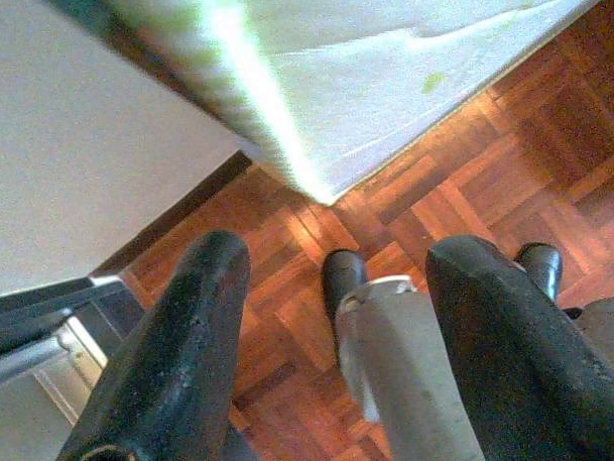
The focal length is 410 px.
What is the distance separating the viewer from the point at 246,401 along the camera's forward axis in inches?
26.44

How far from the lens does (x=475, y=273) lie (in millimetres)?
80

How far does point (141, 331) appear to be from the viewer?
64 mm

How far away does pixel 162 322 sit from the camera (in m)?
0.065

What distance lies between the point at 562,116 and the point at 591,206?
0.486ft

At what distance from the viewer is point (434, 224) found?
0.644 m

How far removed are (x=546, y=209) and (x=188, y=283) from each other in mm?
689

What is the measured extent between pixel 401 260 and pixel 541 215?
232mm

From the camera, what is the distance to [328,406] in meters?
0.661

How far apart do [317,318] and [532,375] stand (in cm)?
61.0

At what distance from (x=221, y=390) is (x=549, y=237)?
0.689 metres

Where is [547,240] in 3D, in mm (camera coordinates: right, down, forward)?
(380, 16, 635)

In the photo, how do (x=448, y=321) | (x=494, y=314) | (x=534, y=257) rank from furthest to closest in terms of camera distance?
1. (x=534, y=257)
2. (x=448, y=321)
3. (x=494, y=314)

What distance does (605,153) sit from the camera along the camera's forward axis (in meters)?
0.624

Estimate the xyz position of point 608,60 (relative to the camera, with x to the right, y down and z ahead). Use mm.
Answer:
(464, -262, 617)

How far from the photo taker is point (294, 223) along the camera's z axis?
0.655 meters

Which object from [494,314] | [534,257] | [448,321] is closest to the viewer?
[494,314]

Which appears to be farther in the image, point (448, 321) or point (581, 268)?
point (581, 268)

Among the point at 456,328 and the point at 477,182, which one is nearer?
the point at 456,328

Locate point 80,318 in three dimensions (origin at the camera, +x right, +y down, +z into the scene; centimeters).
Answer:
(-33.1, 12.8, 59.2)

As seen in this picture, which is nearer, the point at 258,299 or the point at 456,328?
the point at 456,328

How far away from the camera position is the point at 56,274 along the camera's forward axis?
468mm

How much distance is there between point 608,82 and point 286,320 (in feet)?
2.050
